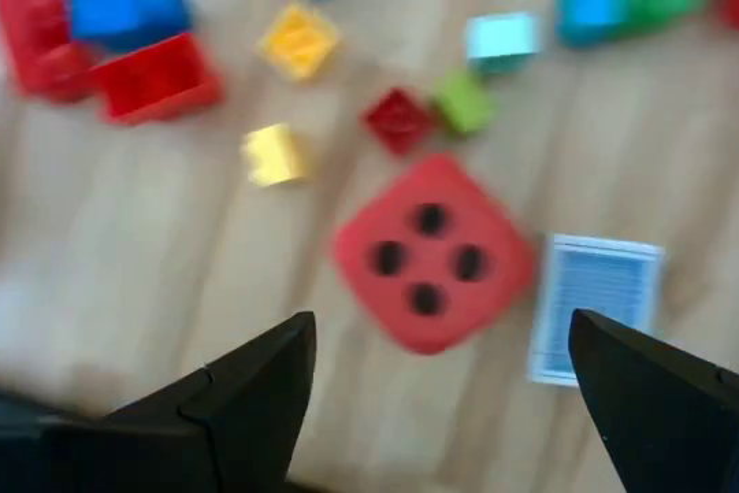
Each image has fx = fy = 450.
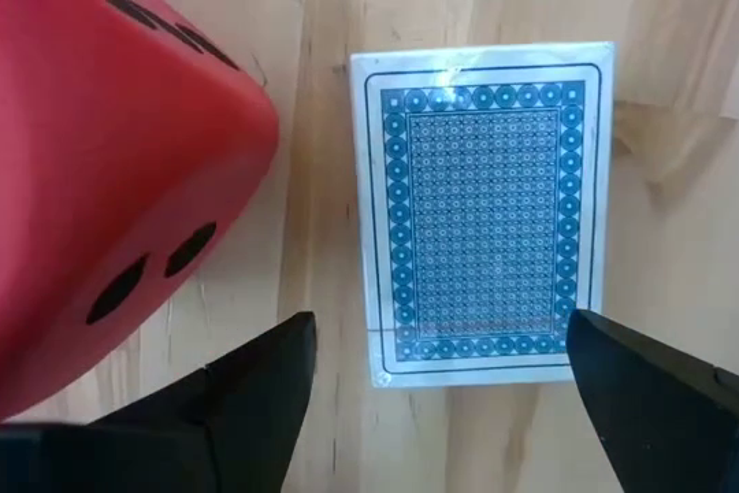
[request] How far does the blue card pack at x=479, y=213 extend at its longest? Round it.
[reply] approximately 9 cm
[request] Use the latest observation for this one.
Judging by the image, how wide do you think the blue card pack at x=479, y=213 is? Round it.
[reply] approximately 7 cm
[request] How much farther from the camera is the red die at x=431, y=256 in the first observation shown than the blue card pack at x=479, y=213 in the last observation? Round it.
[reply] 9 cm
